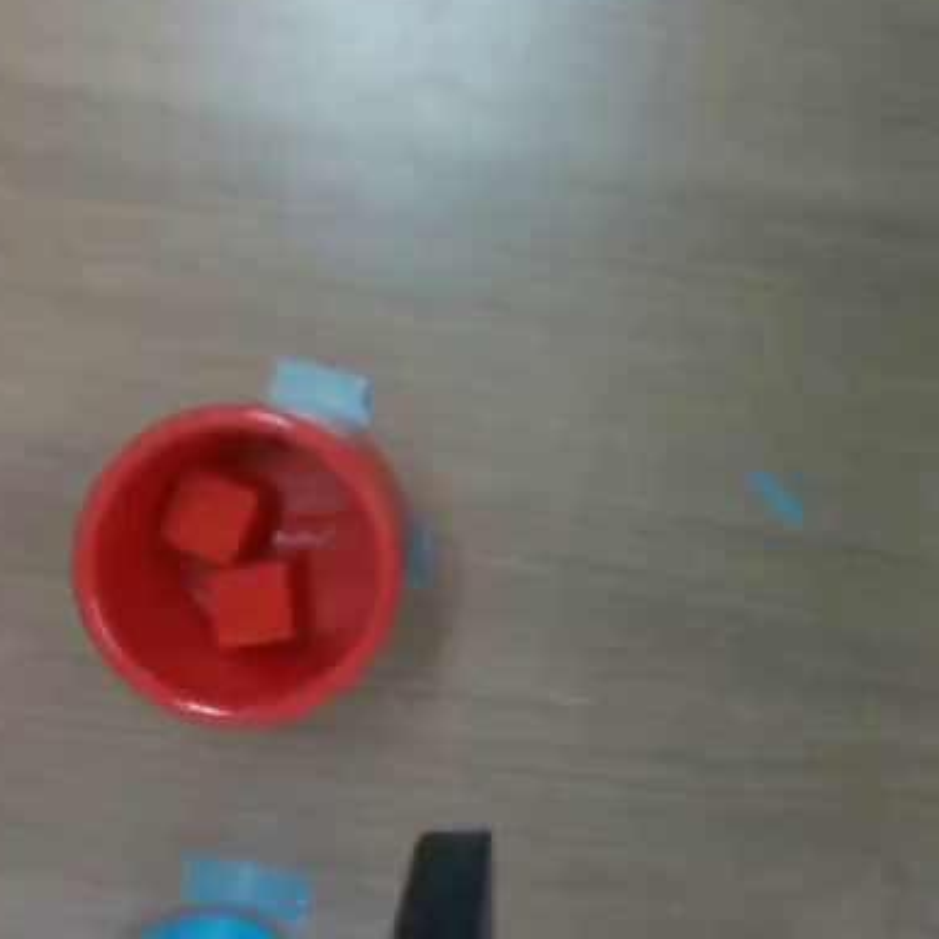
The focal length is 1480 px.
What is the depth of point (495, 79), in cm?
49.8
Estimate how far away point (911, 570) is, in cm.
51.1
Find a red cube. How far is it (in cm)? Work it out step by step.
Position in the image: (249, 597)
Endpoints: (209, 610), (295, 598)
Apparent size = sqrt((295 - 209)^2 + (610 - 598)^2) = 87 px
Real size ≈ 2.8 cm
Depth = focal length * real size / apparent size = 1480 * 2.8 / 87 = 47.6 cm
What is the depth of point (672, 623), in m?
0.514
